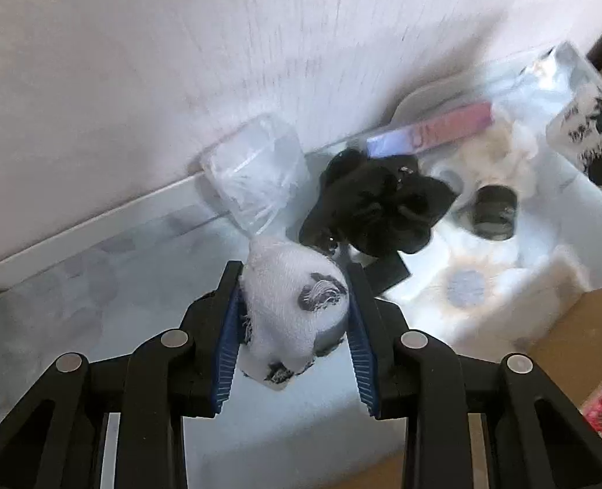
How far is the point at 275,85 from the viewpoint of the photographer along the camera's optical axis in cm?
17.3

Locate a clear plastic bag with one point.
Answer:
(254, 176)

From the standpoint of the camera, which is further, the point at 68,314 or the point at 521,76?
the point at 521,76

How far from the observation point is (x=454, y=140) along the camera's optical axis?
274mm

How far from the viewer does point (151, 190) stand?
20.8cm

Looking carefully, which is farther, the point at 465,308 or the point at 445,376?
the point at 465,308

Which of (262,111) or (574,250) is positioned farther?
(574,250)

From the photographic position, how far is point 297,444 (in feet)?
0.69

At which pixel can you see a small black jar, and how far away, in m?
(495, 211), 0.237 m

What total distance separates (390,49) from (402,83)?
0.05 metres

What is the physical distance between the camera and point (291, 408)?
0.22 meters

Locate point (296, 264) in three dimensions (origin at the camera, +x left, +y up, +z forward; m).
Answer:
(0.002, -0.006, 0.110)

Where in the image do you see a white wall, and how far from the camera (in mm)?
(179, 2), 99 mm

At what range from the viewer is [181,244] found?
0.784ft

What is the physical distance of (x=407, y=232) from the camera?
8.33 inches

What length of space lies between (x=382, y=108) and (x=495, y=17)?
11.8cm

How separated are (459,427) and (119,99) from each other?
16.0 centimetres

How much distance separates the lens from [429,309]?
241 mm

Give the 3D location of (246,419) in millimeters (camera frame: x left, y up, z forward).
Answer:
(35, -118, 214)

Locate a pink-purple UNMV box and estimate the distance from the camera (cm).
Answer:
(434,126), 26.2 cm

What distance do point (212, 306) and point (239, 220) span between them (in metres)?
0.14
